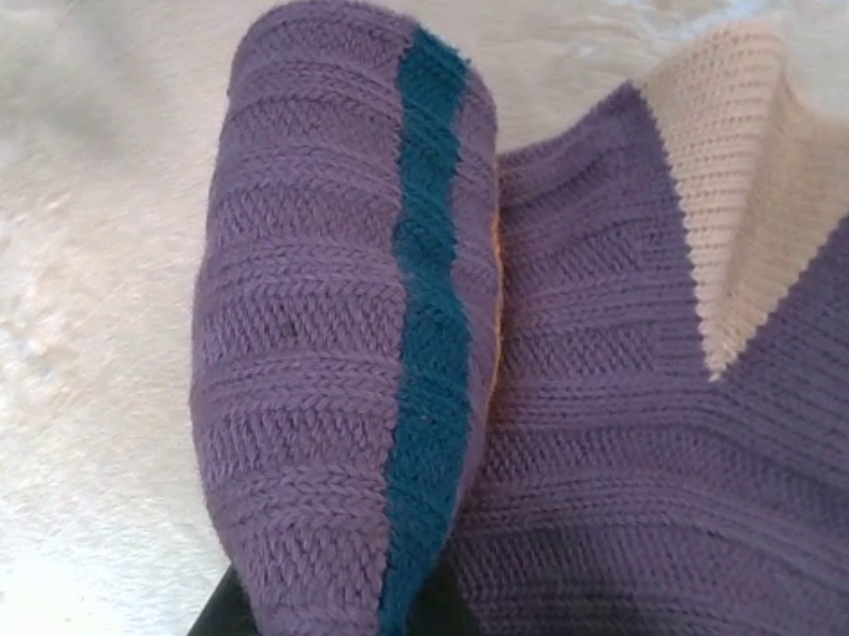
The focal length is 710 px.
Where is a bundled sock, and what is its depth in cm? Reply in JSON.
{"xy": [349, 290], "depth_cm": 7.5}
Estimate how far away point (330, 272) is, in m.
0.076
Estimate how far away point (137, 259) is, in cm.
13.0
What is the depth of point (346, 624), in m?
0.061
